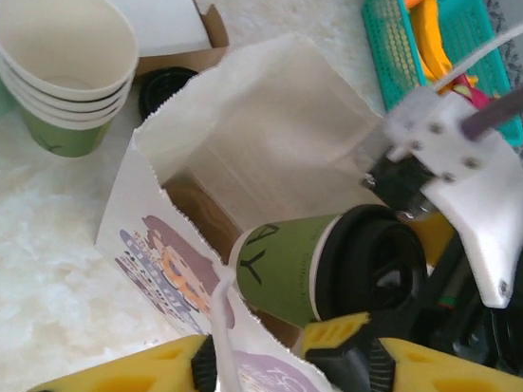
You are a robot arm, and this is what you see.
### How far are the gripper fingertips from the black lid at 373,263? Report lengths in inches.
The distance from the fingertips to the black lid at 373,263 is 4.3 inches.

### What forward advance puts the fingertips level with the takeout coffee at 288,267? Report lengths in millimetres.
Moving straight along its axis, the tool tip reaches the level of the takeout coffee at 288,267 after 108 millimetres.

